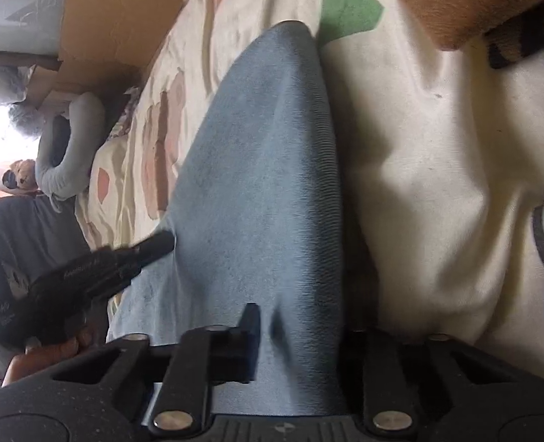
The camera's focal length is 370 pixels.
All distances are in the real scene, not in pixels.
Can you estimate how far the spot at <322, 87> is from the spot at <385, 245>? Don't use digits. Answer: seventy-two millimetres
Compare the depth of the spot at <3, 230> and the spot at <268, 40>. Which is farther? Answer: the spot at <3, 230>
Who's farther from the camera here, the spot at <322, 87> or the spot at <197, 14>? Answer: the spot at <197, 14>
